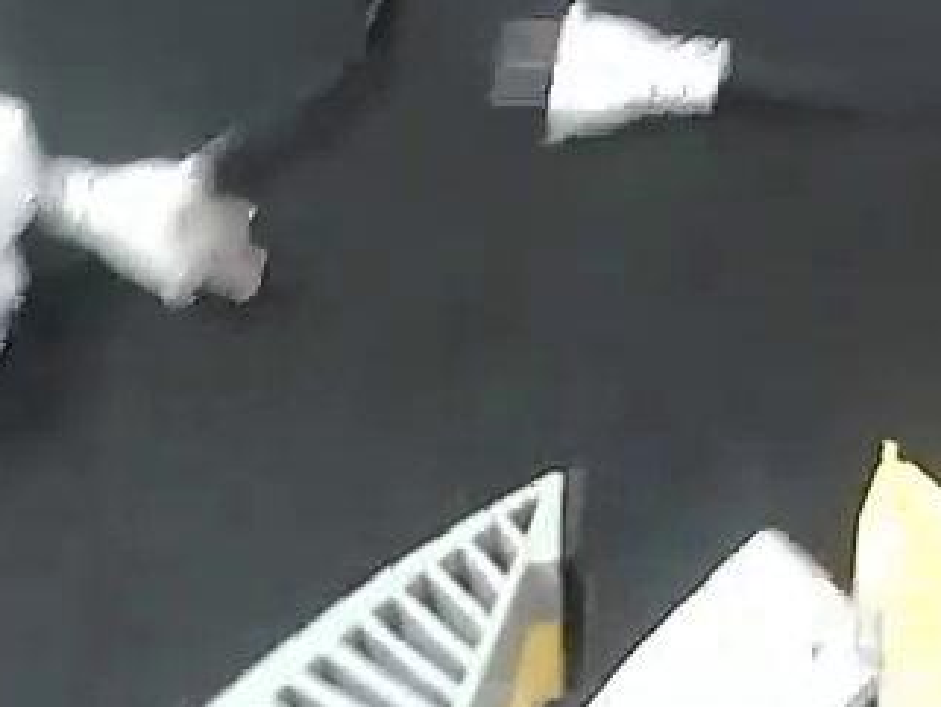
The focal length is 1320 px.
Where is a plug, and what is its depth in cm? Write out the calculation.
Location: (153, 221)
Endpoints: (54, 234), (251, 230)
Apparent size = √((251 - 54)² + (234 - 230)²) = 197 px
Actual size ≈ 4.7 cm
Depth = focal length × actual size / apparent size = 1320 × 4.7 / 197 = 31.5 cm
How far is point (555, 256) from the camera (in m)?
0.306
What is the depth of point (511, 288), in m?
0.300
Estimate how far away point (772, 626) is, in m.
0.222
